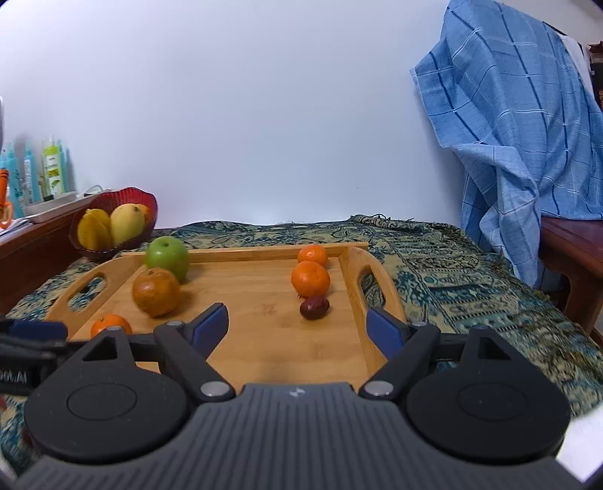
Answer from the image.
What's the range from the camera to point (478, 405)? 44 mm.
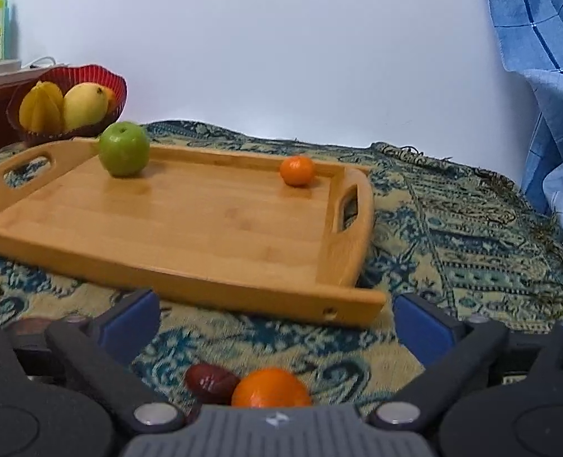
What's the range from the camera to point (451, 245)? 360 mm.
